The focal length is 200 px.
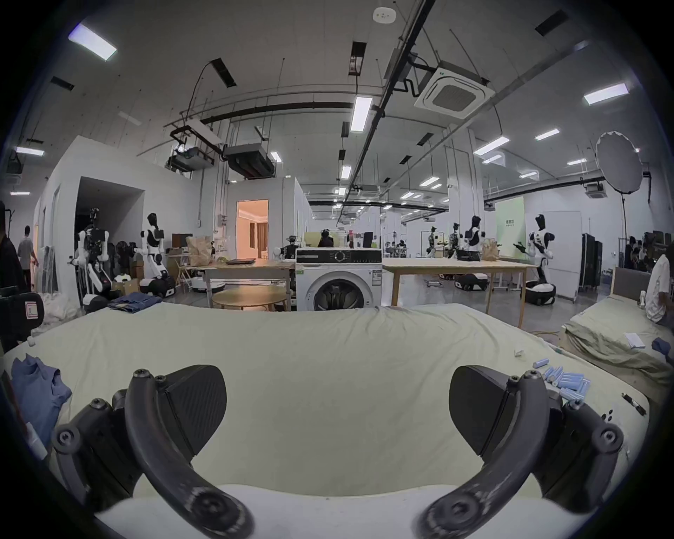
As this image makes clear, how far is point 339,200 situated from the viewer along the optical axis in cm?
837.8

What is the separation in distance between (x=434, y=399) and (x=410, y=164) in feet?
33.493

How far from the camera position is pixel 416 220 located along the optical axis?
7.657 metres

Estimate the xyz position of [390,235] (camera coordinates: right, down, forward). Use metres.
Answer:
(2.139, -1.347, 7.661)

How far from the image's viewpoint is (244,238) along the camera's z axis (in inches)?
258.85

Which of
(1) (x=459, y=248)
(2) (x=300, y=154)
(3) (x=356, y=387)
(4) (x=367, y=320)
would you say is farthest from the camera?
(2) (x=300, y=154)

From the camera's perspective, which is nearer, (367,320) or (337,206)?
(367,320)

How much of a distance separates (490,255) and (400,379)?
2.205 meters

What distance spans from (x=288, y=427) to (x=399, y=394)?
22.6 cm

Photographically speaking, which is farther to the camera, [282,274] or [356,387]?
[282,274]

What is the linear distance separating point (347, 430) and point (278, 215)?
639.0cm

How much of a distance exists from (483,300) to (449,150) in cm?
551.0

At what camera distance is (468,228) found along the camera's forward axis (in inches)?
212.98

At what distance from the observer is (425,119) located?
5014 mm

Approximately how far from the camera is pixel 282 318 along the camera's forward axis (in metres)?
0.804

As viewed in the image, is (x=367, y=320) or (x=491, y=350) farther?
(x=367, y=320)

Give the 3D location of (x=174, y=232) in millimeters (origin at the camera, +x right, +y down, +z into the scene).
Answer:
(-4432, -1026, 4237)

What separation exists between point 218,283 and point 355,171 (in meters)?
5.933

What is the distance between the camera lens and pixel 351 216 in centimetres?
801.7

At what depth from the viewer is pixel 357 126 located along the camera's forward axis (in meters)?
3.541

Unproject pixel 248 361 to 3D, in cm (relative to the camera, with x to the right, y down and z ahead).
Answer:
(-23.4, 24.1, 45.7)

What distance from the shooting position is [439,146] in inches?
201.24

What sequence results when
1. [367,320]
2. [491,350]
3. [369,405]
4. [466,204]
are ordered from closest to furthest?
[369,405], [491,350], [367,320], [466,204]
